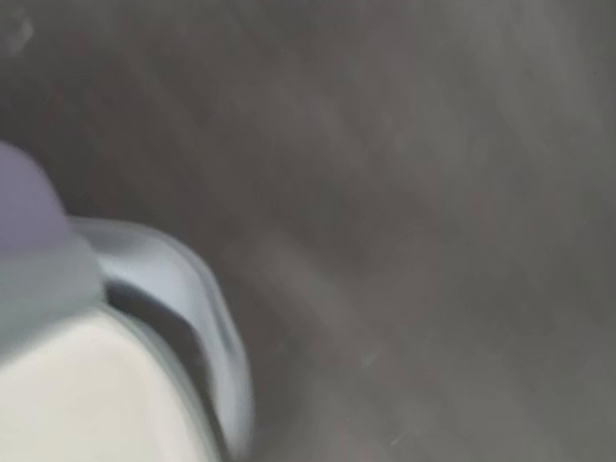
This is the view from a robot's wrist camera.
The depth of pixel (602, 414) is 0.144 m.
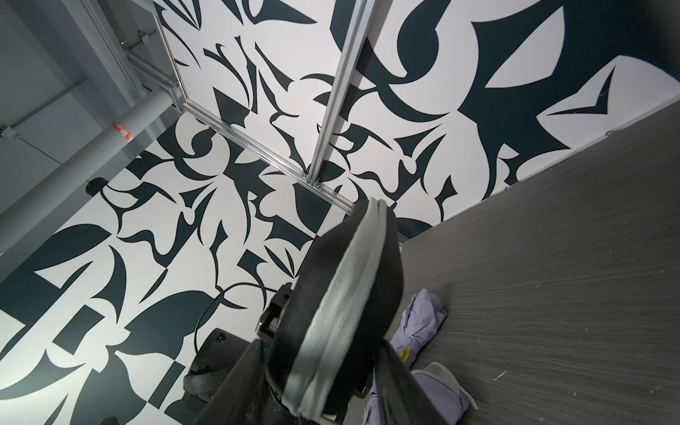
The depth of pixel (544, 317) is 0.299 m.
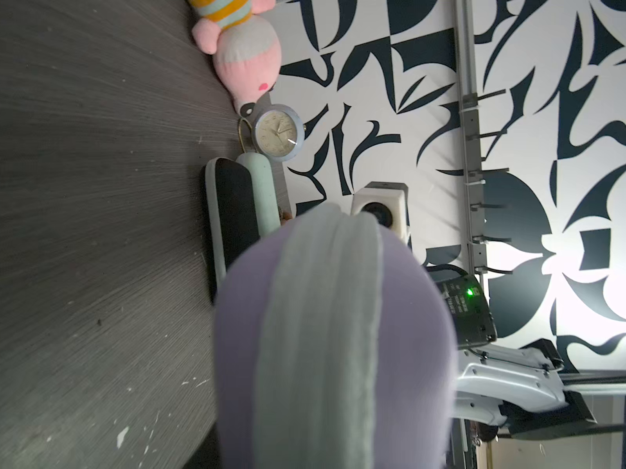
The depth of pixel (81, 290) is 0.170 m.
